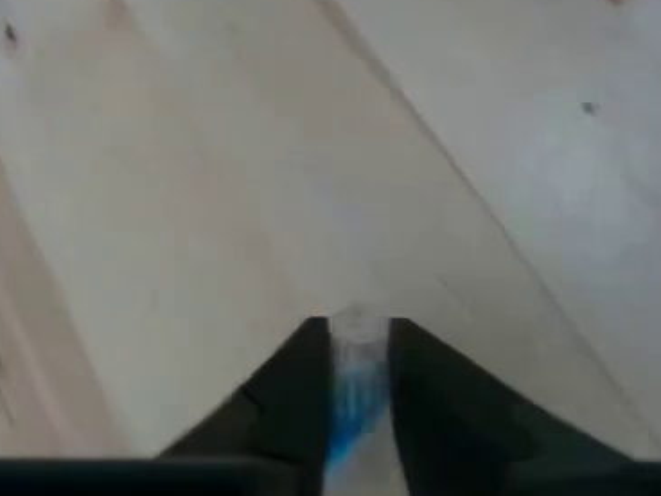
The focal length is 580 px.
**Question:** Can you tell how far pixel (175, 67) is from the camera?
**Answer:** It's 14 cm away.

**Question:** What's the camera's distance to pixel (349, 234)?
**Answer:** It's 12 cm away.

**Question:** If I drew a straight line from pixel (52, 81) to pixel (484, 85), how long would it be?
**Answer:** Roughly 11 cm in a straight line.

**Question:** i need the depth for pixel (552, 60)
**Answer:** Pixel (552, 60) sits about 12 cm away.

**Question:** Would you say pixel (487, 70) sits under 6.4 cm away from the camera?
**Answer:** no

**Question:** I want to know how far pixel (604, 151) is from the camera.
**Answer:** Depth: 11 cm.

